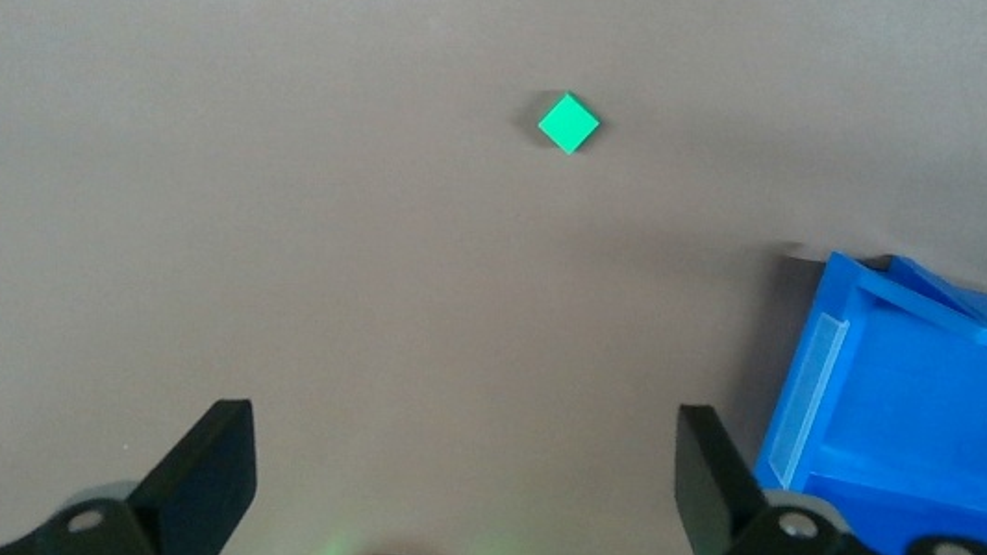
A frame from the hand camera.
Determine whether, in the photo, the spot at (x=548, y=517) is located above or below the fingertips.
Below
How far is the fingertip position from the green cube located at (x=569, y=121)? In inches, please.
Around 16.7 inches
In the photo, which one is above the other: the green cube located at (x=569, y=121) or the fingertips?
The green cube located at (x=569, y=121)
